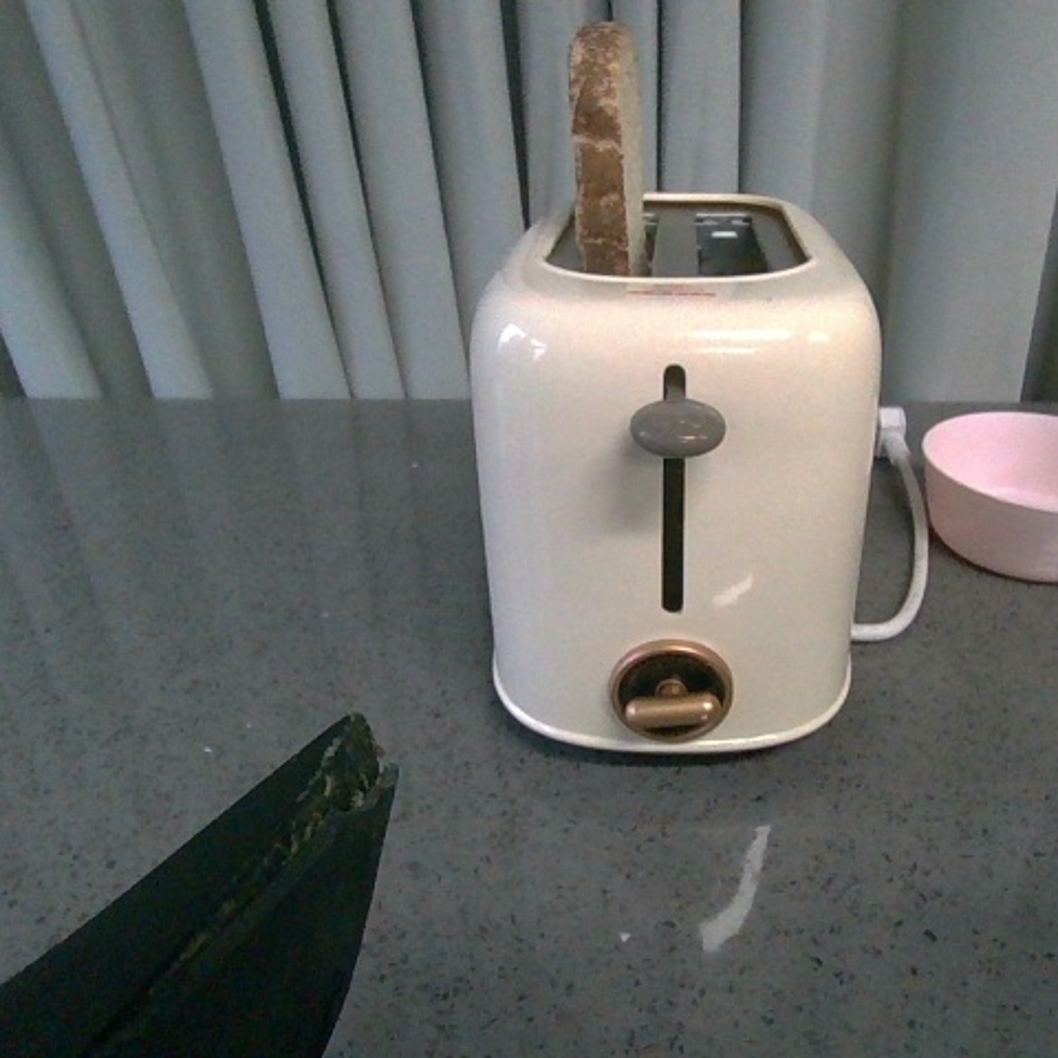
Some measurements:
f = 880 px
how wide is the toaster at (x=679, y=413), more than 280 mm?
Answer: No.
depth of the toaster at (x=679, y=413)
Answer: 21.9 cm.
